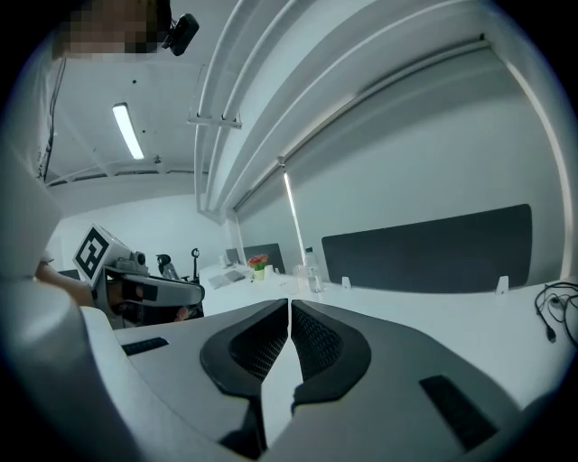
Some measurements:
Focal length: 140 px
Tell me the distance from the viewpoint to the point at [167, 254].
2.413 meters.

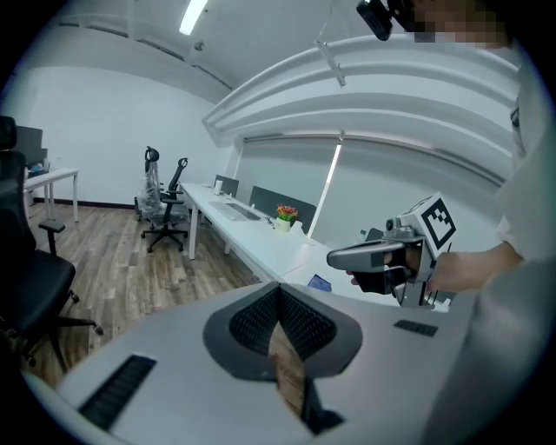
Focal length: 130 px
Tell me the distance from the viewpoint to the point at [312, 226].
1.318 meters.

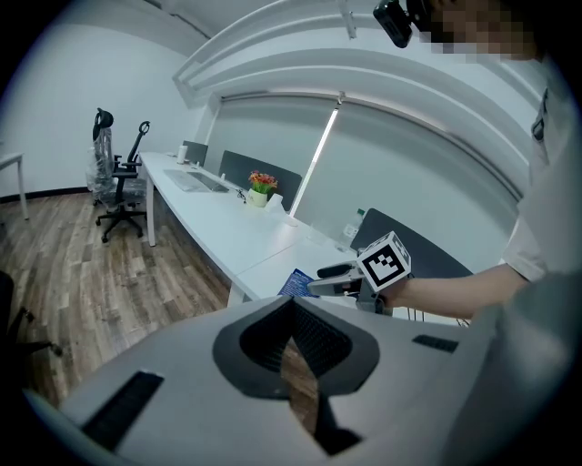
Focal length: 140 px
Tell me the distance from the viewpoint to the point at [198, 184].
0.670 meters.

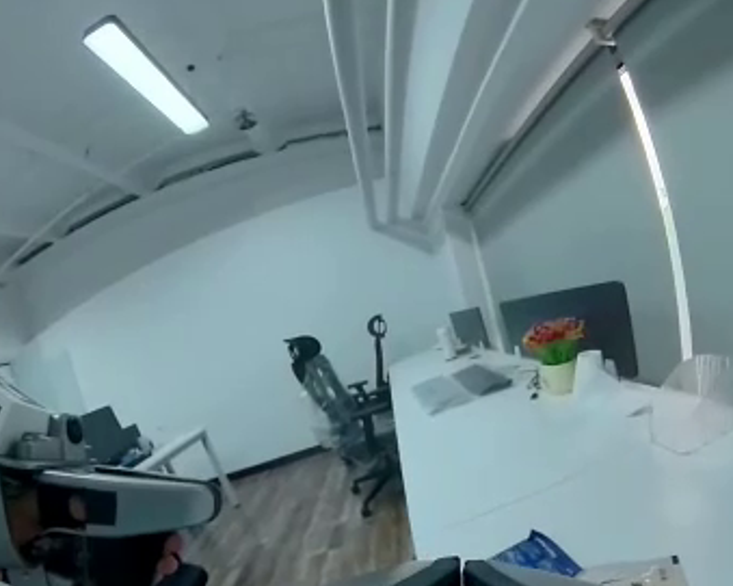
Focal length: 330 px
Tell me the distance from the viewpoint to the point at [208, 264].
3.506 meters.

